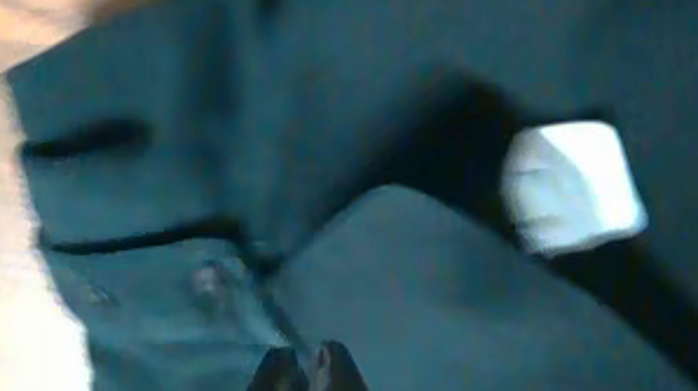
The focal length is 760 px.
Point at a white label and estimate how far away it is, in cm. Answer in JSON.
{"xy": [577, 209], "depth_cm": 18.4}
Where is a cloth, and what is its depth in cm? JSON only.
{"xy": [275, 120], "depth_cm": 18.2}
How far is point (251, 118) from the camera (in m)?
0.18
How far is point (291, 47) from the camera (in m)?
0.18
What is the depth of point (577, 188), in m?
0.18
